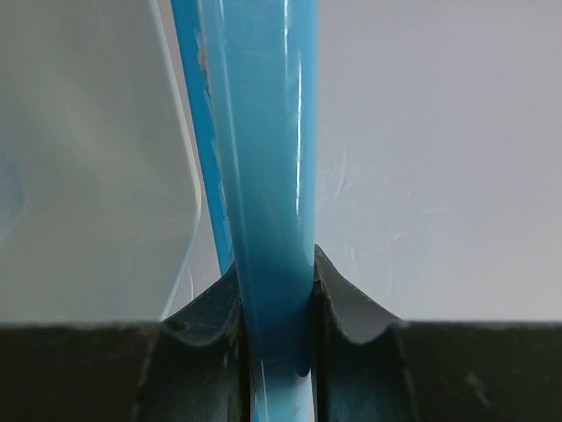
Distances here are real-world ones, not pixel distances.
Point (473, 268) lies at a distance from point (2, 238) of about nineteen inches.
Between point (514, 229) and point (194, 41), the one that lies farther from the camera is point (514, 229).
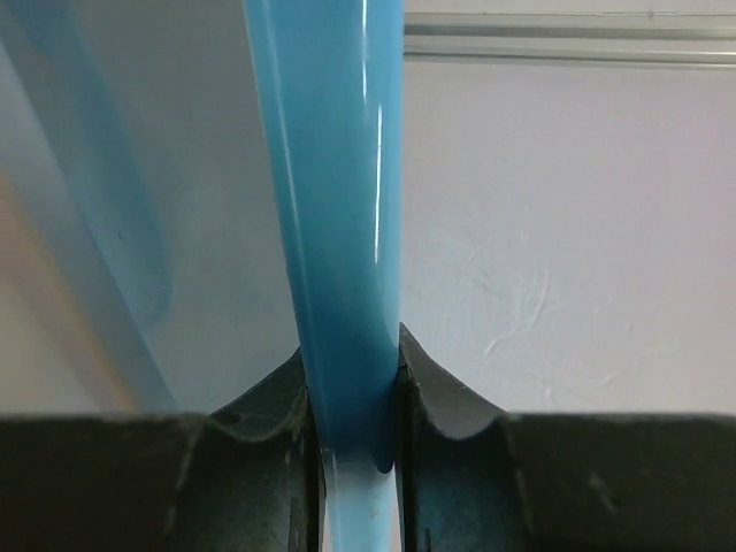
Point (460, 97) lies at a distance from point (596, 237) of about seven inches.
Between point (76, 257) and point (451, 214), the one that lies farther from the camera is point (451, 214).
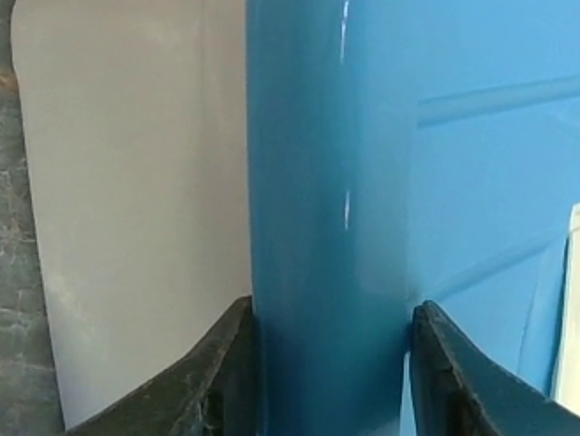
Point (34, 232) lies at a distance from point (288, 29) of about eight inches.
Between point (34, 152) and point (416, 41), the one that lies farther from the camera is point (34, 152).
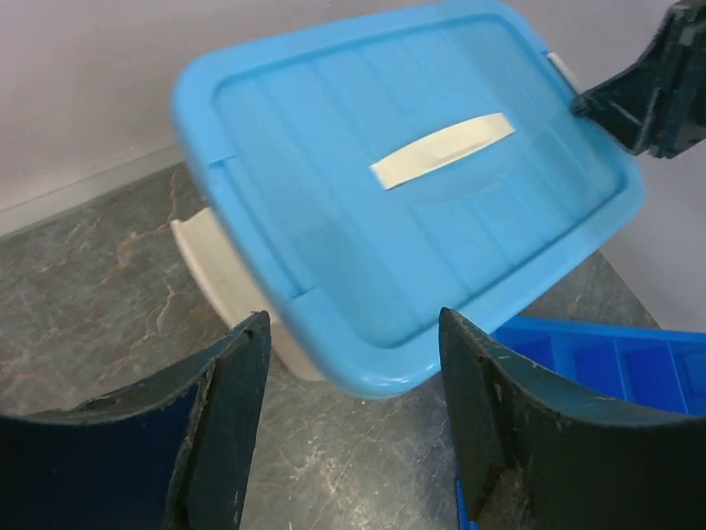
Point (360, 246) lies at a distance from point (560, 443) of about eight inches.
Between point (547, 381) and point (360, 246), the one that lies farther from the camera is point (360, 246).
